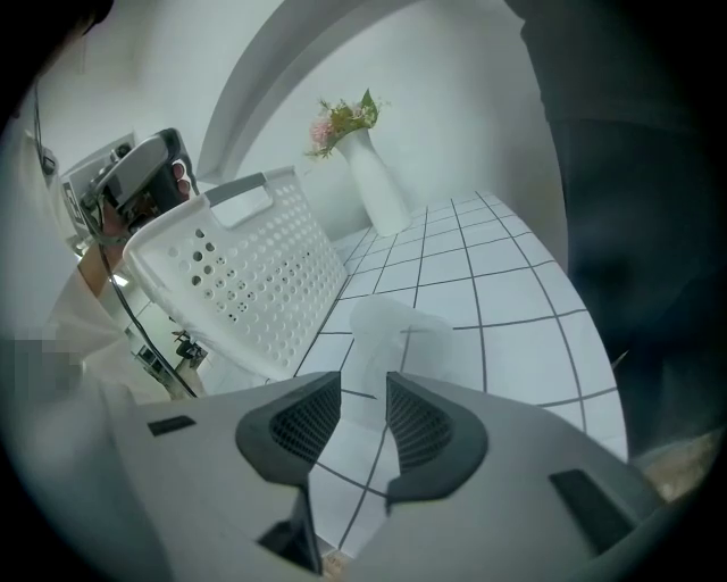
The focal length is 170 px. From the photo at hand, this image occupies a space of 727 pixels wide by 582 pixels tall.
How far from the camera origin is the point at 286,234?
0.703 feet

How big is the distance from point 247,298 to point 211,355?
1.357ft

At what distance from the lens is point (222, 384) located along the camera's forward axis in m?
0.256

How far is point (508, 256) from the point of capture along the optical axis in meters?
0.171

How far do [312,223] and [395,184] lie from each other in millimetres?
228

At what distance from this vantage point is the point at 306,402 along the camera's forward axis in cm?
6.5

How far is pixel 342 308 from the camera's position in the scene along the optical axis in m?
0.266

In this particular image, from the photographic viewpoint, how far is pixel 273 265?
0.192m

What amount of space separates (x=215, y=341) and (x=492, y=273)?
30.7 cm

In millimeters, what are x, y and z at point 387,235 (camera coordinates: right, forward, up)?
(59, 406, 124)

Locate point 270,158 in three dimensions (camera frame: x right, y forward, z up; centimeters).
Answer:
(-42.2, 61.2, 58.2)

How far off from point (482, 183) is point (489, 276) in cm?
44.7

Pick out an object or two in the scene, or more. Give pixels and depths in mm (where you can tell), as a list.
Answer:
- basket (251, 285): 165 mm
- cup (398, 331)

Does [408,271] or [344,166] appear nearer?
[408,271]

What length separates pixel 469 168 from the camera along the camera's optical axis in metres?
0.400

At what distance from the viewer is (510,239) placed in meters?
0.189

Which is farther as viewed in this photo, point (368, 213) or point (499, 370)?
point (368, 213)

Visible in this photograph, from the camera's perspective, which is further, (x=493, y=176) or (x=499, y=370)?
(x=493, y=176)
